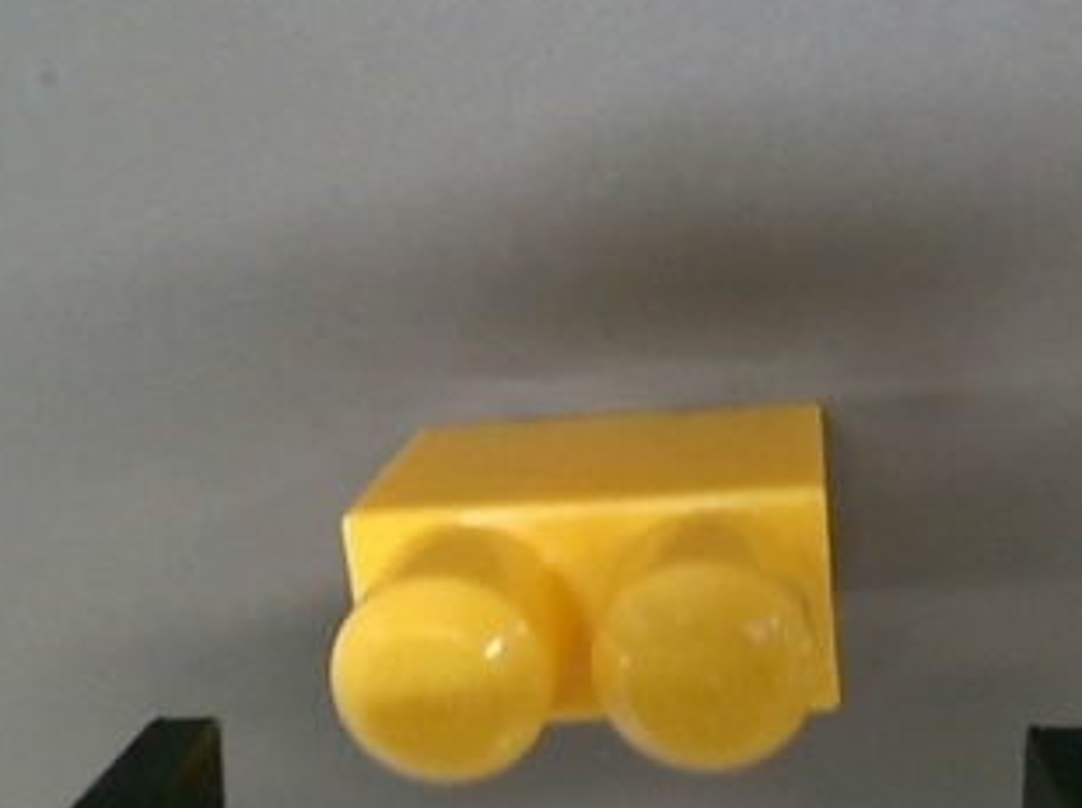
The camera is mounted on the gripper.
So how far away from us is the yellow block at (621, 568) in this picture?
0.170 meters.
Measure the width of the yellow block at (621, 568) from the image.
0.058 meters.
